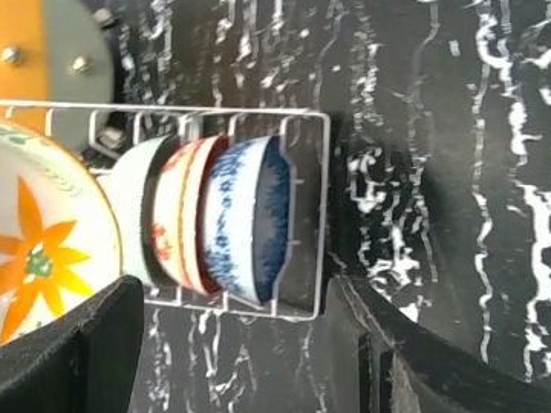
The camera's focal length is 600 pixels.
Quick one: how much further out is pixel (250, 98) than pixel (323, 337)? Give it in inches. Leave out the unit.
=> 2.7
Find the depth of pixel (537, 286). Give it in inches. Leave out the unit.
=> 12.8
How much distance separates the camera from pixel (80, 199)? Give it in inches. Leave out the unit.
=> 9.2
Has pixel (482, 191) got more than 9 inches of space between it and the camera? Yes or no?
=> Yes.
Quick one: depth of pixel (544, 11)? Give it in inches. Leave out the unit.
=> 12.6
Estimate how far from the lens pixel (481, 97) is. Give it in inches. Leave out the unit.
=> 13.8
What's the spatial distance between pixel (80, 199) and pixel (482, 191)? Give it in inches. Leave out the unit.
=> 9.0
